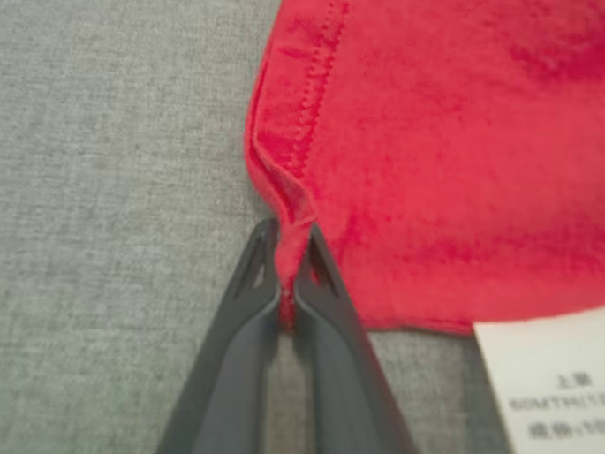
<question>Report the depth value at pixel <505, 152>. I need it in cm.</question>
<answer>Maybe 12 cm.</answer>
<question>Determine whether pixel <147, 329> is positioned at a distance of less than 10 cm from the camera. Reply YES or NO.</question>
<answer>YES.</answer>
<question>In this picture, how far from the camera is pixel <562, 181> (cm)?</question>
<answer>11 cm or so.</answer>
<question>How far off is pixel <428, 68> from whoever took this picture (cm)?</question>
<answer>That's 13 cm.</answer>
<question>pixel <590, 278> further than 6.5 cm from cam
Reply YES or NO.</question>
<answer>YES.</answer>
